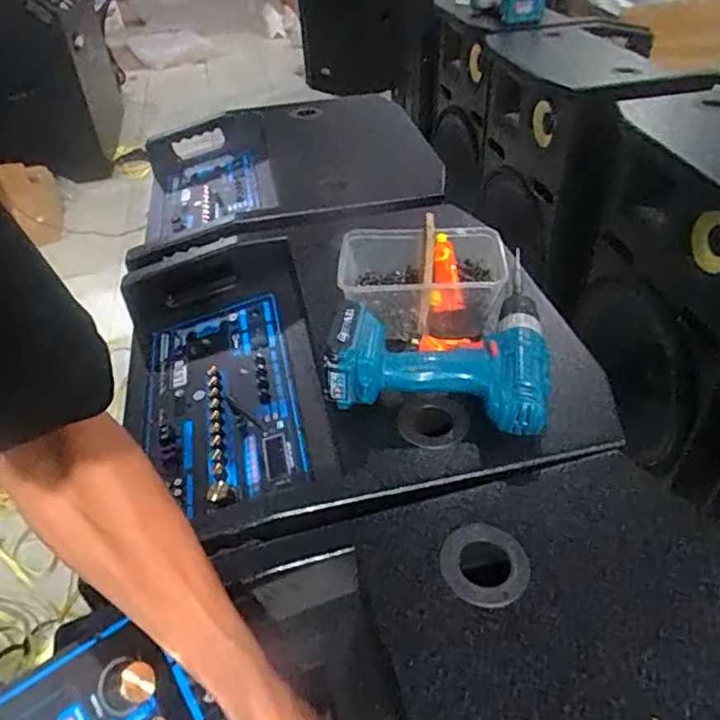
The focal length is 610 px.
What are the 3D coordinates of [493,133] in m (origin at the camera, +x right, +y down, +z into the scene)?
(0.354, -0.601, 1.616)

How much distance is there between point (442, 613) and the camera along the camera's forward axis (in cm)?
44.1

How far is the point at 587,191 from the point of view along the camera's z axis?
1.346 m

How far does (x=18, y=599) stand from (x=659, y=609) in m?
1.271

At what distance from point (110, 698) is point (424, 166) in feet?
2.762

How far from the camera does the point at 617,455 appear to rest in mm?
545

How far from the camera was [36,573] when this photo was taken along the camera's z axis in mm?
1317

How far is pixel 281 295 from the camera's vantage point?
0.818 m

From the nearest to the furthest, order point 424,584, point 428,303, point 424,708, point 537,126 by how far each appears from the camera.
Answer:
point 424,708 < point 424,584 < point 428,303 < point 537,126

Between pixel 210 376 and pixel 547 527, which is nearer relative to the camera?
pixel 547 527

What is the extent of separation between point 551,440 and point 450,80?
64.21 inches

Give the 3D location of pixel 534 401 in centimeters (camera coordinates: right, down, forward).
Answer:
(15.3, 3.7, 53.5)

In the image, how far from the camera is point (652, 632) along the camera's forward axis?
0.425 metres

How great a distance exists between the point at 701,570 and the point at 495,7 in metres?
1.521

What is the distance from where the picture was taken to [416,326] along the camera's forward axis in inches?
26.05

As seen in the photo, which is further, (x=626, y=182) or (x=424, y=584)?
(x=626, y=182)

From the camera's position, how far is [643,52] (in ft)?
4.547

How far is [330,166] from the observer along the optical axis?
104.3 cm

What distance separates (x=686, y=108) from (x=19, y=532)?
166.2cm

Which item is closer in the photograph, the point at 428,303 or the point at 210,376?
the point at 428,303

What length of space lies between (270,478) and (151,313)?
1.197ft

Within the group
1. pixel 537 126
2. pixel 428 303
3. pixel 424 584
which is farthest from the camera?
pixel 537 126

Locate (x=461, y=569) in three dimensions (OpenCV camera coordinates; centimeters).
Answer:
(7.7, 15.9, 46.4)
